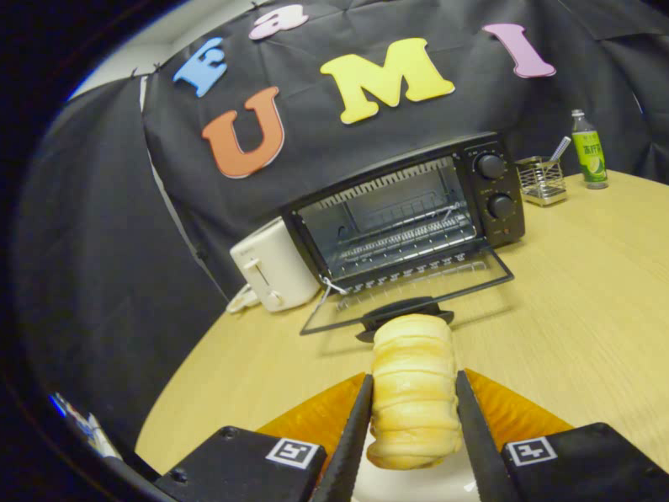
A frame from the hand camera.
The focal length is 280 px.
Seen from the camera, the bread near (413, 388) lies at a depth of 11.3 cm.
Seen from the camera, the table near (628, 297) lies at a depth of 15.3 cm.
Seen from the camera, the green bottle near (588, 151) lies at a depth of 34.3 cm.
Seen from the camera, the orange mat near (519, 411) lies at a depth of 7.4 cm.
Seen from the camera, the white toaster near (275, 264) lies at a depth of 46.5 cm.
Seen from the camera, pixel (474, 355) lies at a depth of 21.5 cm.
